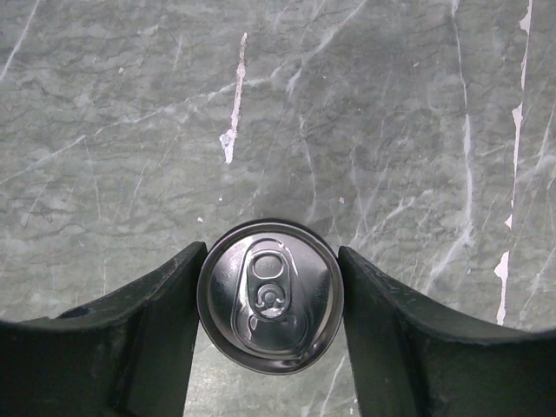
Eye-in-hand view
**Quick one: depth of the silver-topped can @ (270, 295), in meters?**
Depth: 0.128 m.

**Can you tell how far the surface at (200, 106) is from the camera, in meters?**
It's 0.270 m away.

**What's the camera's distance to the surface at (155, 48), in meters?**
Roughly 0.271 m from the viewpoint.

